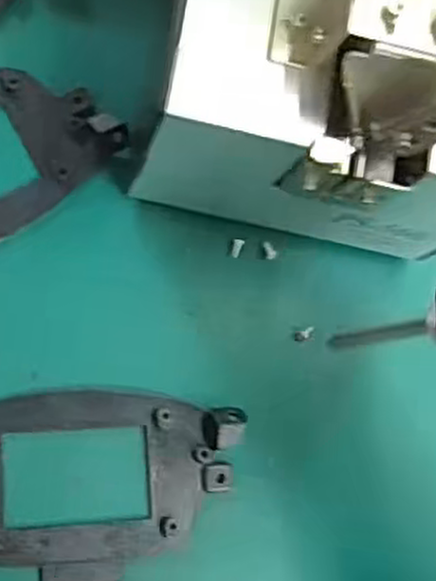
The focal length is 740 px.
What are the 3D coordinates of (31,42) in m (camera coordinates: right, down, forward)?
(-0.076, -0.100, 0.297)

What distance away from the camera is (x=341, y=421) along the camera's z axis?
0.301m

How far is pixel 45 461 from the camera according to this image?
0.875ft

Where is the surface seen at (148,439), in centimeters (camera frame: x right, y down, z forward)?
(-2.7, 5.6, 27.6)

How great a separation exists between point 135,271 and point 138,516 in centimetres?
9.6

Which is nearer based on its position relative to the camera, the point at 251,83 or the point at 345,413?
the point at 251,83

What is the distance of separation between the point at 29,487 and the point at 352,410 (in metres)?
0.131

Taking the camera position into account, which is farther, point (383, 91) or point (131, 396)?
point (131, 396)

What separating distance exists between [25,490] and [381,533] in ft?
0.463

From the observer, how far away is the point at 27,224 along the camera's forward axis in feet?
0.924

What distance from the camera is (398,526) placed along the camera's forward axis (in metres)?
0.298

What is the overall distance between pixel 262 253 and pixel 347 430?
0.079 meters

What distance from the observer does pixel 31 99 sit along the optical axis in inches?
11.45

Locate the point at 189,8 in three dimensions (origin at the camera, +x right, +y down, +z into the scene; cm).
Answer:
(-1.0, -8.4, 22.8)

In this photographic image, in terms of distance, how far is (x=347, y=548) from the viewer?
295 mm

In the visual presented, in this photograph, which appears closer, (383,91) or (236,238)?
(383,91)

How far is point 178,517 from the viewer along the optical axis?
0.271 m

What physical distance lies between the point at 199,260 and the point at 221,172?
36 mm

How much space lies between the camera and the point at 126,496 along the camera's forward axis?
0.890 ft

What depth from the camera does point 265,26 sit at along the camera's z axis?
23.2cm

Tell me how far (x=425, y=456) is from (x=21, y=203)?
18.6cm
